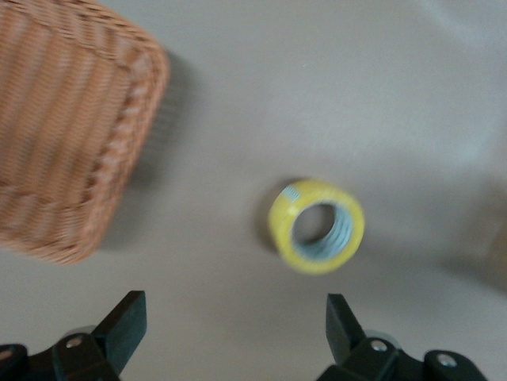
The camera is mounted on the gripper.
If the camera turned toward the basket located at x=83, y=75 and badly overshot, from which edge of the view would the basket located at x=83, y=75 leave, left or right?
right
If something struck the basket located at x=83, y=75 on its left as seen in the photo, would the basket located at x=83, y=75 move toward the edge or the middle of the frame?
the middle
